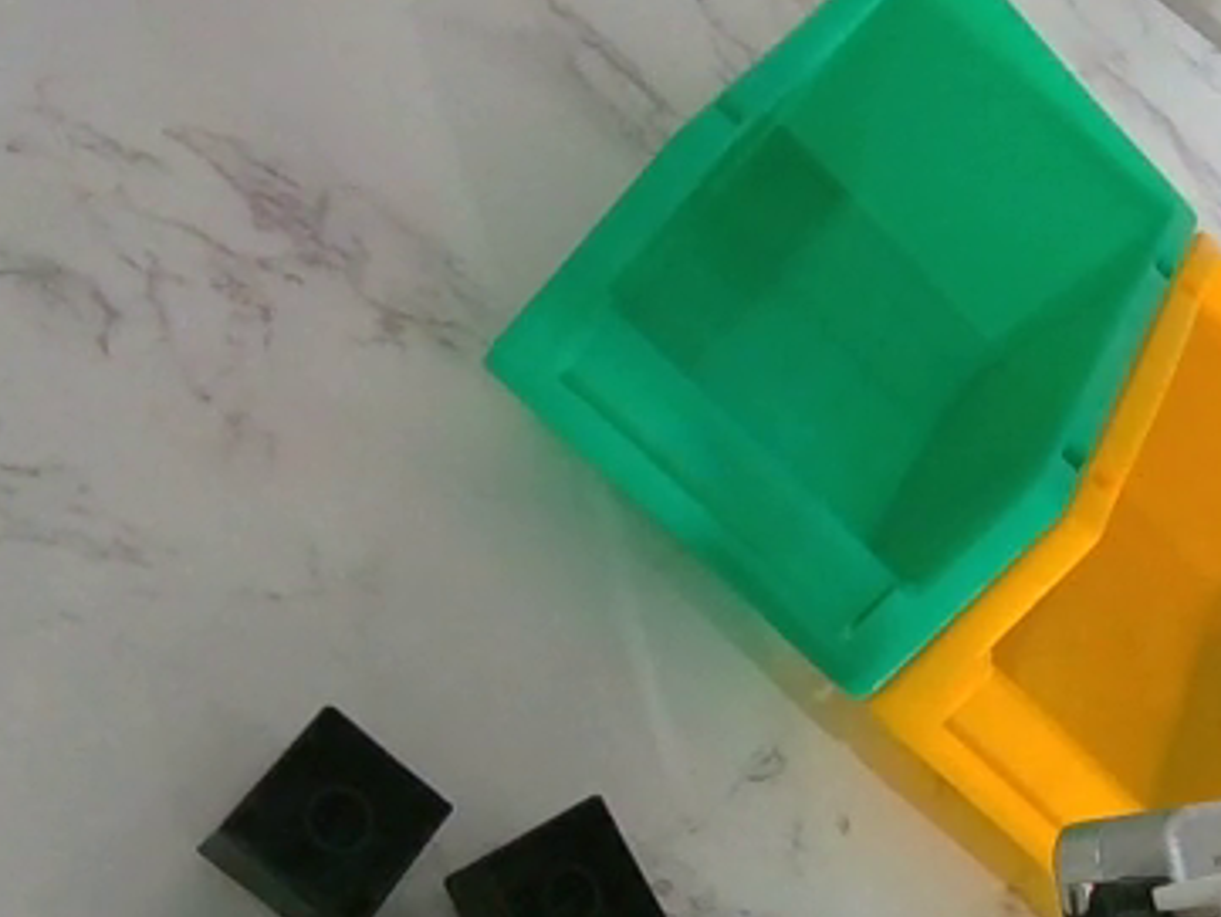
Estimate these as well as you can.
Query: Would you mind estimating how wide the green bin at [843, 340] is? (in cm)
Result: 11.9 centimeters
